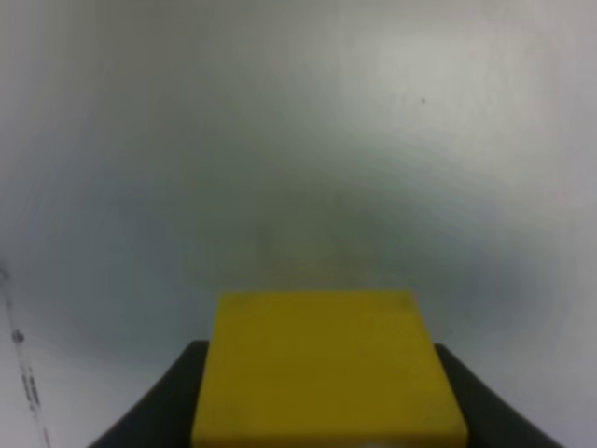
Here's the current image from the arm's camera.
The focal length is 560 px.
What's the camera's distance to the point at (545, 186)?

12.6 centimetres

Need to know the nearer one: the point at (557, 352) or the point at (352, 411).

The point at (352, 411)

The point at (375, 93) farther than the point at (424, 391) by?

3.6 centimetres

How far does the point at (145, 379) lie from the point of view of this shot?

14.9 centimetres

